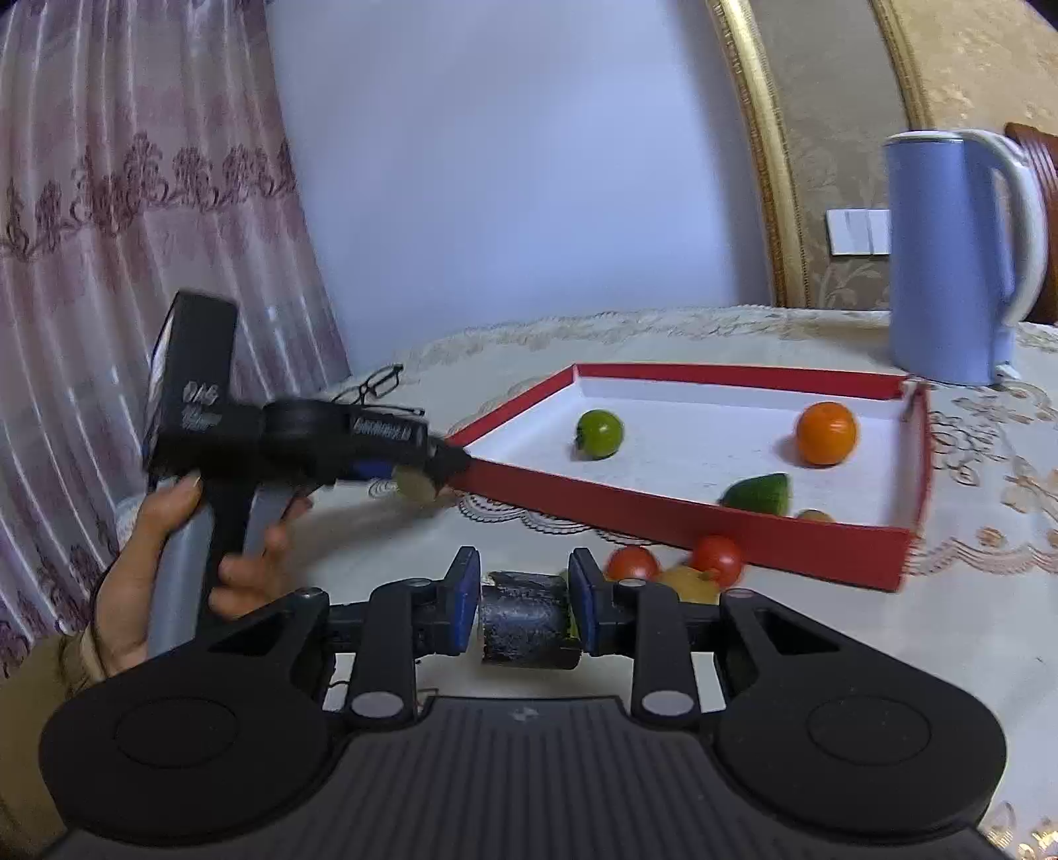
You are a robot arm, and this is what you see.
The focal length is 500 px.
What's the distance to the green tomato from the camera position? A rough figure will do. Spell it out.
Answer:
Fourteen inches
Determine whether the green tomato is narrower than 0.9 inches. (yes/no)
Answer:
No
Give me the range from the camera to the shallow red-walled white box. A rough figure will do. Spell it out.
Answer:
Fourteen inches
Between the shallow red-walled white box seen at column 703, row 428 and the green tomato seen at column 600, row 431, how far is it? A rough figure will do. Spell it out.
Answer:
Three inches
